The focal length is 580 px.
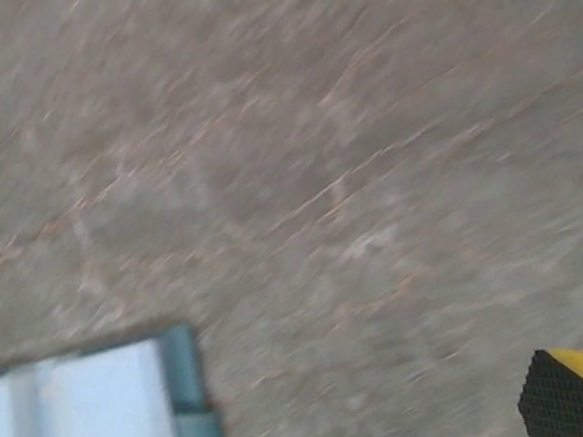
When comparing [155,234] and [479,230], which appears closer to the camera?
[479,230]

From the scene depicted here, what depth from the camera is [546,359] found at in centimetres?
9.3

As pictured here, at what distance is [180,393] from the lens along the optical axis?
26.9cm

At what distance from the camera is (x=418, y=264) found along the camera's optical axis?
267 mm

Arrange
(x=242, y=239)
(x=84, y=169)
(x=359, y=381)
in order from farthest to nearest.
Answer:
(x=84, y=169) > (x=242, y=239) > (x=359, y=381)

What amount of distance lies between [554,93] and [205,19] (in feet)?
0.592

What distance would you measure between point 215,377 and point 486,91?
185mm

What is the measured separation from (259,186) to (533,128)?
0.425 feet

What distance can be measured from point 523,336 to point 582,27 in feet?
0.478

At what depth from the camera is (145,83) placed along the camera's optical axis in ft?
1.011

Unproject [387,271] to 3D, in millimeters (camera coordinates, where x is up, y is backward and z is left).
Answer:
(-23, -269, -43)

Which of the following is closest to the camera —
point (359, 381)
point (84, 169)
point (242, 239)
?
point (359, 381)

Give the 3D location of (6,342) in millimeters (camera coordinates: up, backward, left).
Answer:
(-64, -293, 148)

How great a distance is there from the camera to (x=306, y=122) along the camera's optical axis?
28.8 centimetres

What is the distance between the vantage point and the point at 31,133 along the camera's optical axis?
315mm

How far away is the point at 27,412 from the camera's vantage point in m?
0.272

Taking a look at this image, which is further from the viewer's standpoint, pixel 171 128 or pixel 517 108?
pixel 171 128

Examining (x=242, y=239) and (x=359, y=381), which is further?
(x=242, y=239)

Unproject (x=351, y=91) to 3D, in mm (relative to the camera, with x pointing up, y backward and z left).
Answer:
(64, -287, -30)

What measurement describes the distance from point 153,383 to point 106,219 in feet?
0.287

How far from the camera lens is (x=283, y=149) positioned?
0.288m

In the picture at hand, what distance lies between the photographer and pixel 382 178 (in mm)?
277

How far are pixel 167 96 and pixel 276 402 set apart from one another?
0.538 ft
